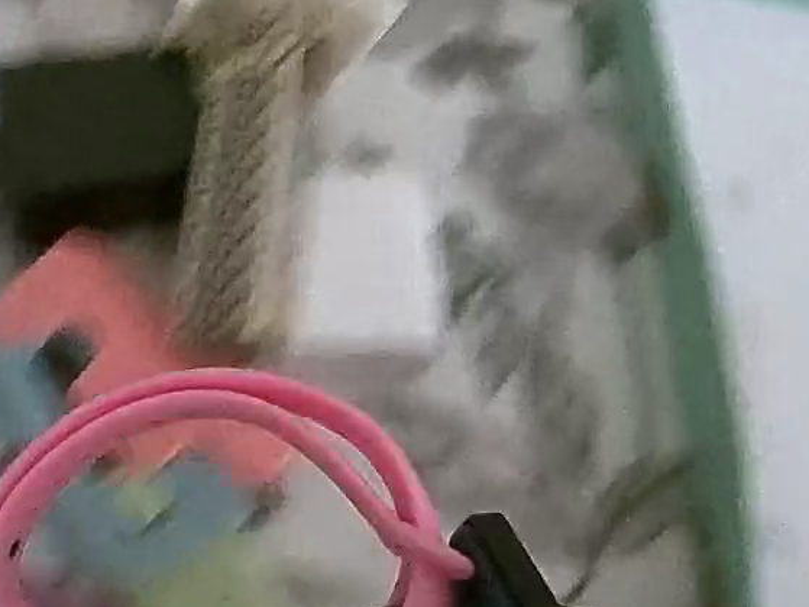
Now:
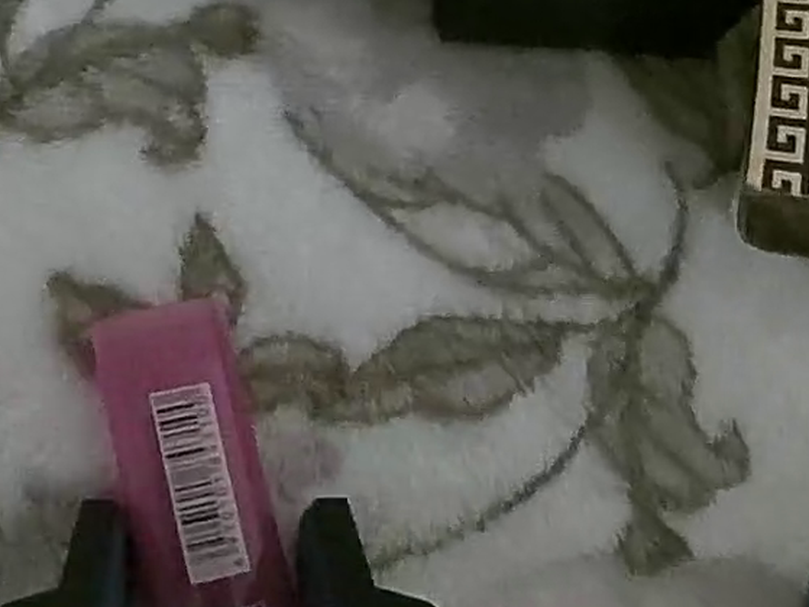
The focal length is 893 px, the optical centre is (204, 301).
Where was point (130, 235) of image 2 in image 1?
out of view
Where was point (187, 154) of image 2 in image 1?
out of view
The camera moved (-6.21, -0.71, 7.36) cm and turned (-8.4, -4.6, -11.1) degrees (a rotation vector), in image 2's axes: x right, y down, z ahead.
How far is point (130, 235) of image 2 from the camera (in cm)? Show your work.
Same point in image 1: out of view, so can't triangulate
Depth by eye: about 13.6 cm
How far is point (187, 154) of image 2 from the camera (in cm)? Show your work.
Same point in image 1: out of view, so can't triangulate
Depth by eye: about 13.8 cm
